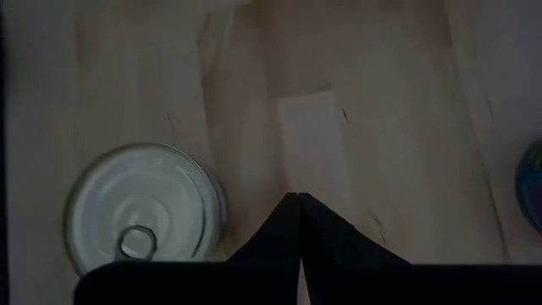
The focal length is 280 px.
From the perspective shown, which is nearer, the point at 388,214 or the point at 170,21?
the point at 388,214

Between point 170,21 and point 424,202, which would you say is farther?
point 170,21

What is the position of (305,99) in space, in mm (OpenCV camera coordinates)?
(23, -39, 194)

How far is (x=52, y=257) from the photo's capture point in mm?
184

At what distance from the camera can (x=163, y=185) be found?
0.148 m

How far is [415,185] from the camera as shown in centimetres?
18.3

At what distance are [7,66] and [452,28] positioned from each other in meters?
0.334

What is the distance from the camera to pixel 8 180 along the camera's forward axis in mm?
193

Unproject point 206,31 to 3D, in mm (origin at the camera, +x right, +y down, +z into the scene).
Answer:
(-50, -92, 204)

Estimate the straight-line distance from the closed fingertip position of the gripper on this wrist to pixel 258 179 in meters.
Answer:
0.080

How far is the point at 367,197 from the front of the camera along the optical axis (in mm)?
183

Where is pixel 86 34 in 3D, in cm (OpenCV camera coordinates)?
(-14.2, -9.2, 20.7)

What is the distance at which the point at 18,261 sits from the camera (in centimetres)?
18.5

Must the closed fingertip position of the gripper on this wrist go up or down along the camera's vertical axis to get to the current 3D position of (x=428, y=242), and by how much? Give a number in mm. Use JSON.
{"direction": "down", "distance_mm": 39}

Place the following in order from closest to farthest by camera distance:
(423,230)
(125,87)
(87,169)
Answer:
1. (87,169)
2. (423,230)
3. (125,87)

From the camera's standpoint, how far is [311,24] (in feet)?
0.663

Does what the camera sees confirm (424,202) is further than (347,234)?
Yes

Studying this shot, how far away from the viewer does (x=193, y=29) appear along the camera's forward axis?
0.672 ft

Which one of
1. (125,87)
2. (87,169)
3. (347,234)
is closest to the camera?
(347,234)

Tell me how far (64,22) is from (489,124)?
1.057 ft

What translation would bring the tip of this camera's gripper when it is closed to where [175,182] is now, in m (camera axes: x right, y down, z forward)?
(-0.063, -0.003, 0.038)

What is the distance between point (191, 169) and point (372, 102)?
0.426 ft

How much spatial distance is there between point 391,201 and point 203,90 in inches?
5.97

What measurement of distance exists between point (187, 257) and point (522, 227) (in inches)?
8.27

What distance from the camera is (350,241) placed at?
64mm

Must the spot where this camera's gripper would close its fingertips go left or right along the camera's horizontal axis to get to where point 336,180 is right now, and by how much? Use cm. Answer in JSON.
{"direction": "right", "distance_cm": 3.3}

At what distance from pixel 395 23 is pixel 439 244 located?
158mm
